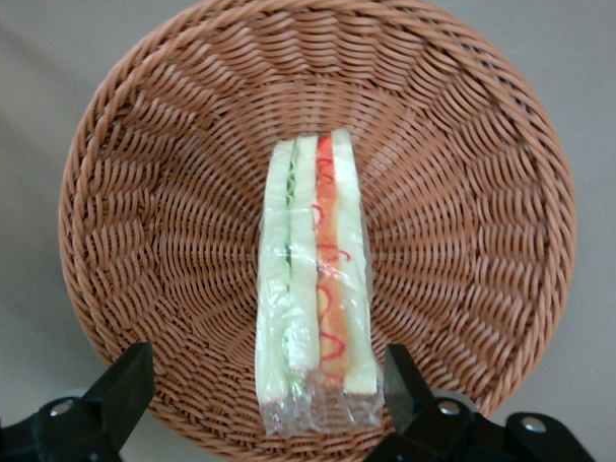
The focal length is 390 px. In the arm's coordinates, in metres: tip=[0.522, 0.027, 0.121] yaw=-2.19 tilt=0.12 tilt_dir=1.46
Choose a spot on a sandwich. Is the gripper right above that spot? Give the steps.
Sandwich: pixel (314, 280)
Going straight down, the gripper lands at: (271, 349)
Gap right in the image ≈ 0.017 m
Gap up in the image ≈ 0.023 m
Image right, in the arm's axes = (cos(yaw), sin(yaw)) = (cos(-2.19), sin(-2.19)) = (-0.580, -0.814)
Image up, in the arm's axes = (-sin(yaw), cos(yaw)) = (0.814, -0.580)
Move = gap right × image right + gap up × image up = 0.017 × (-0.580, -0.814) + 0.023 × (0.814, -0.580) = (0.009, -0.027) m
Goal = tip + move = (0.522, 0.027) + (0.009, -0.027) = (0.531, 0.000) m
Distance to move = √(0.009² + (-0.027)²) = 0.028 m
Lined up (within 0.02 m)? 0.028 ≥ 0.02, so no
